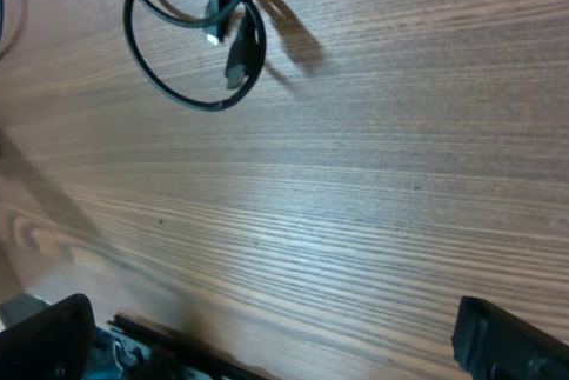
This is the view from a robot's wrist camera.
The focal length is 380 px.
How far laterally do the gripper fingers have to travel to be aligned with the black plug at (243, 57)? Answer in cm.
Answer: left by 2.3
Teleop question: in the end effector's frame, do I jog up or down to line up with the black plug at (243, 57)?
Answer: up
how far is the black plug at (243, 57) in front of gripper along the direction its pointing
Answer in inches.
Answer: 6.5
